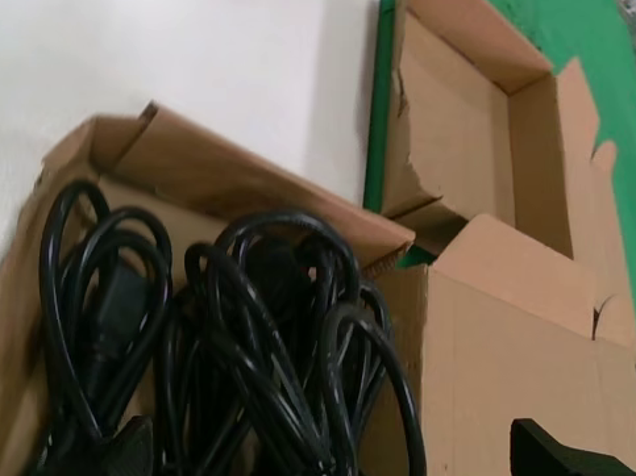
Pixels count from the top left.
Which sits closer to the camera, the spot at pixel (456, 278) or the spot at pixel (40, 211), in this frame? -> the spot at pixel (40, 211)
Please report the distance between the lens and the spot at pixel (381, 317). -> 29.4 centimeters
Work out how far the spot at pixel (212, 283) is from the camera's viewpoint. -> 22.4 centimeters
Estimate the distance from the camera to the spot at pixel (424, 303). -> 31.6 centimeters
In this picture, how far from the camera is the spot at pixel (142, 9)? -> 30.9 centimeters
